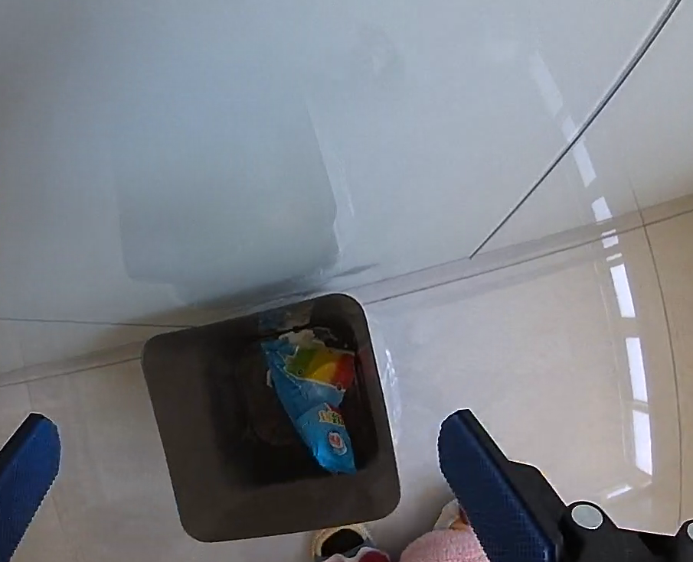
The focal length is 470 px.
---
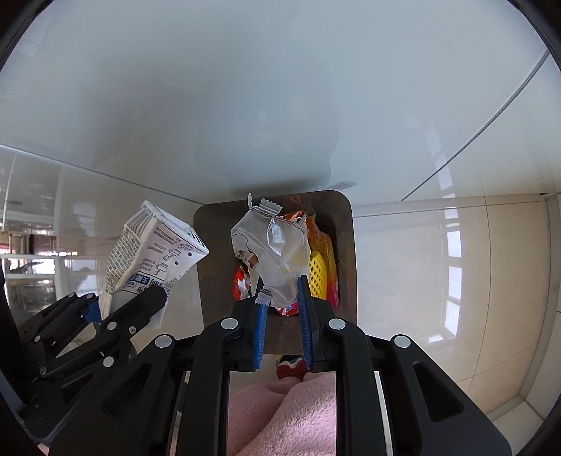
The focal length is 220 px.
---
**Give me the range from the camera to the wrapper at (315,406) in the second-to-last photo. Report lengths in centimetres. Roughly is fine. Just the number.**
47

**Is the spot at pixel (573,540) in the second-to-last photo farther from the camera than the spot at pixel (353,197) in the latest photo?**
Nope

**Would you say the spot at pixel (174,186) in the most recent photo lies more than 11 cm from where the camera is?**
Yep

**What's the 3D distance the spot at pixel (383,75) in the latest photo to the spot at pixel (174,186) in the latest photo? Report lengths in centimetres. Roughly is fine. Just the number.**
25

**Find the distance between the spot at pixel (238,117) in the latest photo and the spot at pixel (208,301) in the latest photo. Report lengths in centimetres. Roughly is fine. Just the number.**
22

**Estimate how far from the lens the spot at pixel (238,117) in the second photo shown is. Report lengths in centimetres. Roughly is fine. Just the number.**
13

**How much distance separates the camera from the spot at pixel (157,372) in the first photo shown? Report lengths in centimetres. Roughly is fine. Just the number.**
37

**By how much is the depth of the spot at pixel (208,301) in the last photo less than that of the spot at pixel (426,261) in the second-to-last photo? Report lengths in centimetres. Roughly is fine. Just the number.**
30

